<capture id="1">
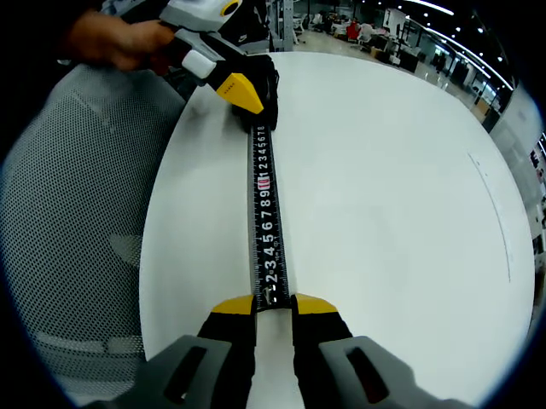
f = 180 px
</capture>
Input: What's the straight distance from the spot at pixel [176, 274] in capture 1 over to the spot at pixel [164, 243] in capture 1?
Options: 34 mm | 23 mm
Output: 34 mm
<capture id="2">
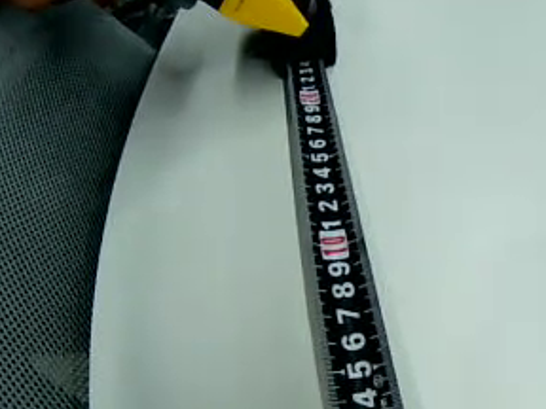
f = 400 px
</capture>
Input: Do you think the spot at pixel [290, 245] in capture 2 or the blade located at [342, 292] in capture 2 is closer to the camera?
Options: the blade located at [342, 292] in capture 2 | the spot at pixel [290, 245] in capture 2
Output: the blade located at [342, 292] in capture 2
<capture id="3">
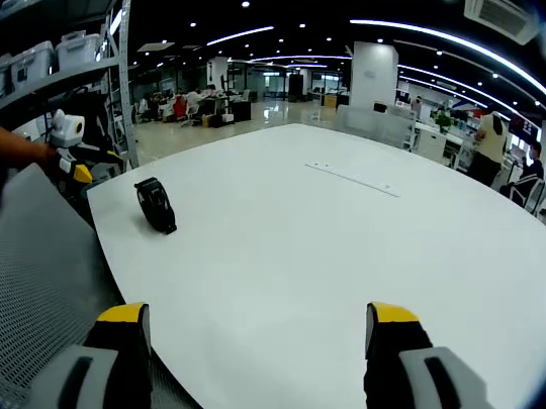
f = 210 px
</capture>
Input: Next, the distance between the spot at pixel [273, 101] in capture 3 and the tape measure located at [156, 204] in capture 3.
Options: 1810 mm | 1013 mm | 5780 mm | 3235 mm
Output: 5780 mm
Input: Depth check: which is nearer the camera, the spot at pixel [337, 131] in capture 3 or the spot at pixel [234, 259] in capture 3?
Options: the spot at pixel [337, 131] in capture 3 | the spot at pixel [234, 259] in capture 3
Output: the spot at pixel [234, 259] in capture 3
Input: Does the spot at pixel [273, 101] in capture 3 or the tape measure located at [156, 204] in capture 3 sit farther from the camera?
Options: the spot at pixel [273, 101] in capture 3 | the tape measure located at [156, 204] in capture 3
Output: the spot at pixel [273, 101] in capture 3
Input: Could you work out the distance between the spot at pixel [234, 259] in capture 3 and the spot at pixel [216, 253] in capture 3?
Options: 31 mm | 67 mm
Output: 31 mm
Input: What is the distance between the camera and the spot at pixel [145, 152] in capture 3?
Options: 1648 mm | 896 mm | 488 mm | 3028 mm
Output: 3028 mm
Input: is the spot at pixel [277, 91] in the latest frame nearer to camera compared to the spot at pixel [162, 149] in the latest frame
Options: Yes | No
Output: No
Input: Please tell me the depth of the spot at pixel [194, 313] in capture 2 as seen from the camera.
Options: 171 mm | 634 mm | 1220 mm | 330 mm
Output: 171 mm
